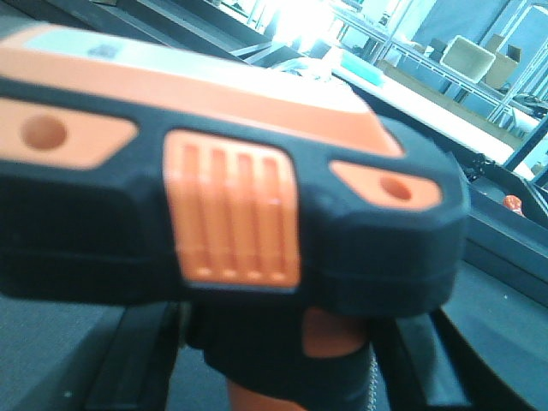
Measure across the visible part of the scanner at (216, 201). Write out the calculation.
Physical size ~ 6.0 cm
Edge pixels: (186, 338), (247, 66)
Size in pixels = sqrt((247 - 186)**2 + (338 - 66)**2) = 279 px
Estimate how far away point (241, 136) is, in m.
0.06
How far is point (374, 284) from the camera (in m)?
0.06
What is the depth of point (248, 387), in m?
0.09
